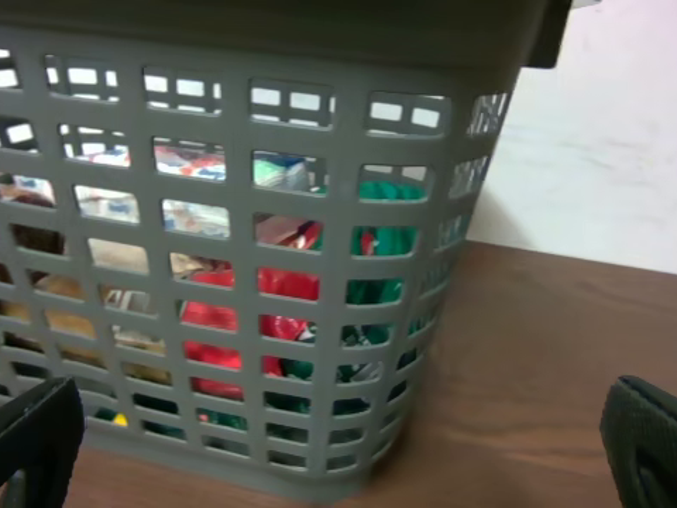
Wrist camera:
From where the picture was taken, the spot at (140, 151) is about 16 centimetres away.
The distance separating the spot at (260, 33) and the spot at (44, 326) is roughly 18 centimetres.
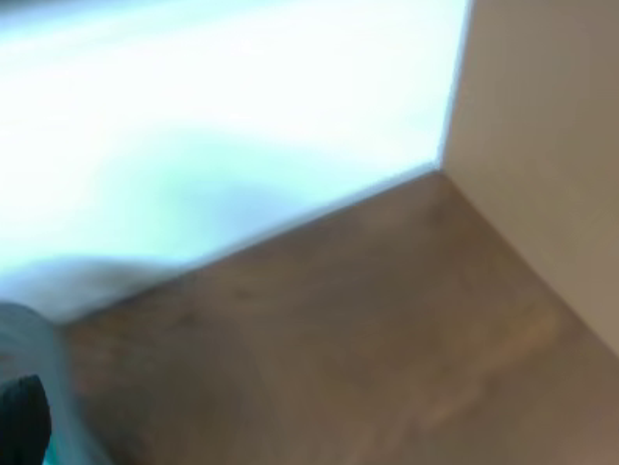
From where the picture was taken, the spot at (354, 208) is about 80 centimetres away.
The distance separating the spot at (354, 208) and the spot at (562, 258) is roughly 31 centimetres.
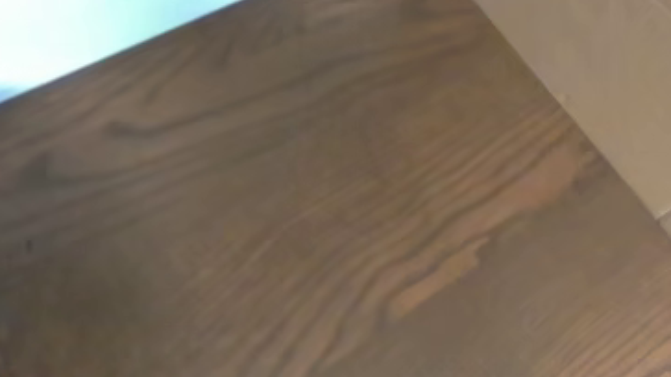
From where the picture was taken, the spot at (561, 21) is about 55 centimetres away.
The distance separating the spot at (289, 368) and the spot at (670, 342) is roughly 34 centimetres.
